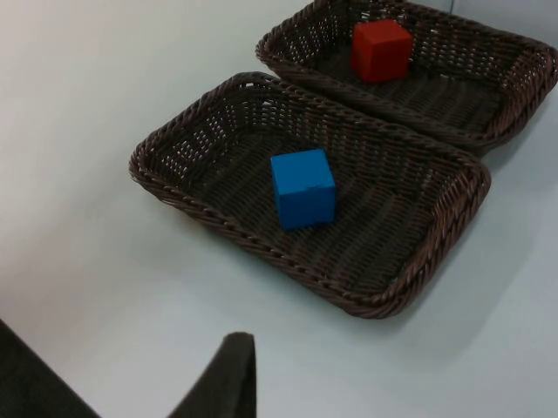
Query: From the camera's point of view, is the point at (307, 104) more than 40 in away?
Result: no
Query: Is the point at (230, 329) less than 20 in away from where the picture was taken?
Result: yes
Query: Give me the depth of the point at (41, 294).
Result: approximately 18.7 in
Query: From where this photo was taken, how far away is the point at (94, 334)?
Result: approximately 17.5 in
Query: Find the real distance, not the image one, between the point at (307, 104) and the point at (233, 296).
Result: approximately 8.4 in
Query: How far is the point at (296, 316) from the point at (230, 329)?
Result: approximately 2.2 in
Query: Determine whether the point at (233, 296) is located at a distance greater than 33 in from the camera.
Result: no
